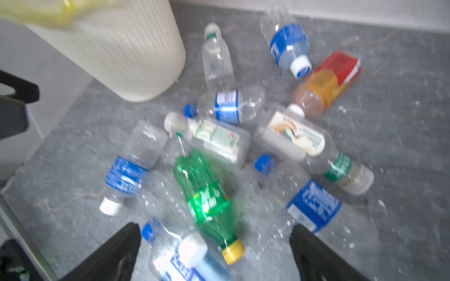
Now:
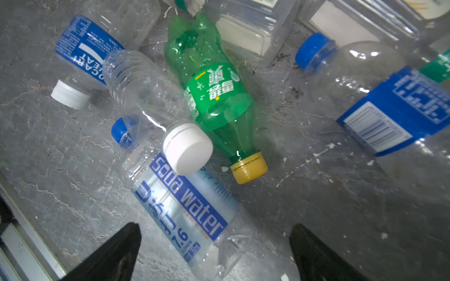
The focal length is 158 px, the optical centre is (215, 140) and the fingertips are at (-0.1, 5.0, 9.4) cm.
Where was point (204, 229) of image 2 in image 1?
out of view
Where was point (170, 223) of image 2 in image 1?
out of view
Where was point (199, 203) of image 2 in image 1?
out of view
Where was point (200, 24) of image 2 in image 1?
[193, 159]
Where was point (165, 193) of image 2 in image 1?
[180, 278]
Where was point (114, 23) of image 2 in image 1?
[140, 158]
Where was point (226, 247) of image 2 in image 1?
out of view
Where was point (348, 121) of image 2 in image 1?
[289, 212]
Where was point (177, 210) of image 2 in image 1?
out of view
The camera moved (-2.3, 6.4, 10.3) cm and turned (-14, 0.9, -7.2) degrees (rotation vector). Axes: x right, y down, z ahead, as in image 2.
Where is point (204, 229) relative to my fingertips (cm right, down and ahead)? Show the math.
Match in image 1: out of view, so can't triangulate
Depth ≈ 11.4 cm
Right of the camera ≈ -0.8 cm
Down from the camera ≈ 6.0 cm
From the fingertips = (right, down, depth) - fingertips = (-0.8, 6.0, 11.4) - (-0.1, 5.0, 9.4) = (-0.7, 1.0, 2.0) cm
If I closed now, would that point be between the fingertips? maybe
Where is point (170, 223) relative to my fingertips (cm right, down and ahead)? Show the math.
Match in image 1: out of view, so can't triangulate
Depth ≈ 12.0 cm
Right of the camera ≈ -3.4 cm
Down from the camera ≈ 5.9 cm
From the fingertips = (right, down, depth) - fingertips = (-3.4, 5.9, 12.0) - (-0.1, 5.0, 9.4) = (-3.3, 0.9, 2.6) cm
If I closed now, would that point be between the fingertips? no
